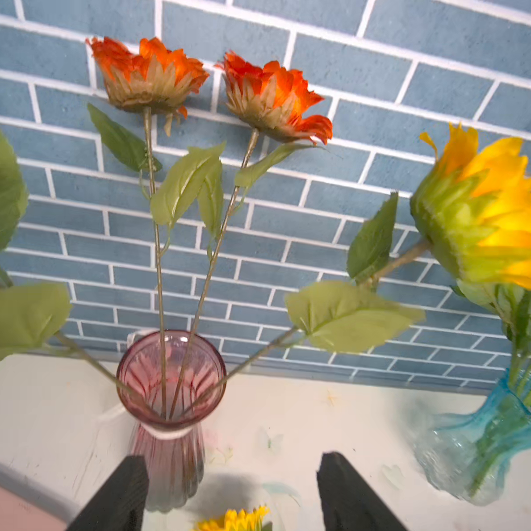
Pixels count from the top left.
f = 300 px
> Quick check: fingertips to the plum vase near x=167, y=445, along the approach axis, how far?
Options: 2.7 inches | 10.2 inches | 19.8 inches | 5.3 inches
5.3 inches
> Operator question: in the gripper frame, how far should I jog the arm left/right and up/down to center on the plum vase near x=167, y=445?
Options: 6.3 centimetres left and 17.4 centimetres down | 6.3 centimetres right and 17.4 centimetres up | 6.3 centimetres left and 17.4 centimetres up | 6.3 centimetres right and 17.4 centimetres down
6.3 centimetres left and 17.4 centimetres down
